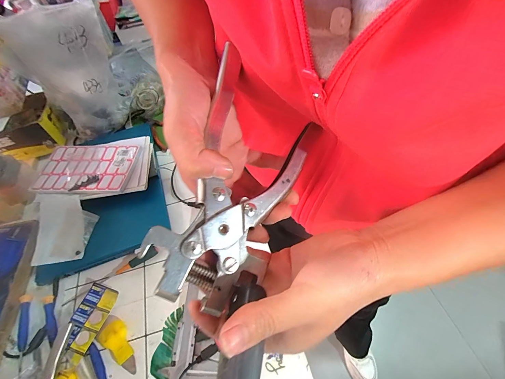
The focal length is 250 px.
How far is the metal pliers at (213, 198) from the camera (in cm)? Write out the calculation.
Edges: (230, 41), (138, 258)
True size across the view ≈ 17.6 cm
Apparent size = sqrt((230 - 138)^2 + (258 - 41)^2) = 236 px
Distance = focal length * true size / apparent size = 250 * 17.6 / 236 = 18.6 cm
